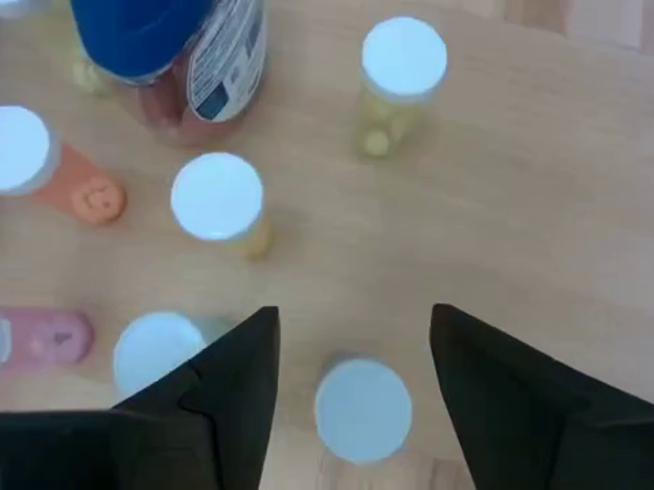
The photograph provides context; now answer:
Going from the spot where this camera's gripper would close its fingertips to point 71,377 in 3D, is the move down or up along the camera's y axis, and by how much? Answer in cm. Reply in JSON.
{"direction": "down", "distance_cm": 3.4}

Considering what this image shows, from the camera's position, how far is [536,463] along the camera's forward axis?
0.06 metres

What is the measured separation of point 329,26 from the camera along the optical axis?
20.4 centimetres

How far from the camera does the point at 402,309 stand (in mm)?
184

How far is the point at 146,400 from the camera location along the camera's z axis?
0.199ft

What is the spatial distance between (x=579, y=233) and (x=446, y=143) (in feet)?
0.23

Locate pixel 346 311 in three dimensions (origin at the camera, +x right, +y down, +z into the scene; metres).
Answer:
(0.008, 0.027, 0.183)

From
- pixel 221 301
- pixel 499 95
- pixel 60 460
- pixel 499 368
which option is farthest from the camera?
pixel 499 95

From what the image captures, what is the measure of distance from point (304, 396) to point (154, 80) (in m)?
0.13

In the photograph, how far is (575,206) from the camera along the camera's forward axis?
0.637 feet

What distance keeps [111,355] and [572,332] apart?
7.50 inches

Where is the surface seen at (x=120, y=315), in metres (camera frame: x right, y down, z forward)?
(-0.085, 0.029, 0.179)

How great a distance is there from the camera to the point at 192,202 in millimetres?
125

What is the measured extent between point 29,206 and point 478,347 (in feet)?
0.62

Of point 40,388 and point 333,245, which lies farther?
point 40,388

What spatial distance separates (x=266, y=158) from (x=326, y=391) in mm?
110

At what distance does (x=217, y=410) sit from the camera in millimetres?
60

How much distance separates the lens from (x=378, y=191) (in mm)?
192

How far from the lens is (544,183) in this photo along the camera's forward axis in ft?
0.64

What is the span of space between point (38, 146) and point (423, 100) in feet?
0.39

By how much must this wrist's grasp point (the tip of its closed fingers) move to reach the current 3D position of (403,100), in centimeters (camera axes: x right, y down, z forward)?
(1.7, -6.5, 2.8)

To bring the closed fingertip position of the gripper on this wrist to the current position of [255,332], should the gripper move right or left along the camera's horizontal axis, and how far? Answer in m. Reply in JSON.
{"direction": "left", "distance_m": 0.021}

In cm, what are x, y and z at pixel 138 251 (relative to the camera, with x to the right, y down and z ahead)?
(-8.0, 0.3, 18.3)

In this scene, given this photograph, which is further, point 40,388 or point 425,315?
point 40,388

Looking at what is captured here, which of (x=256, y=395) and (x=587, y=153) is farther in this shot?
(x=587, y=153)

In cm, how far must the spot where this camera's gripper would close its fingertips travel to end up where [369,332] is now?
7.4

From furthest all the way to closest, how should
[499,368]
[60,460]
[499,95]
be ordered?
[499,95], [499,368], [60,460]
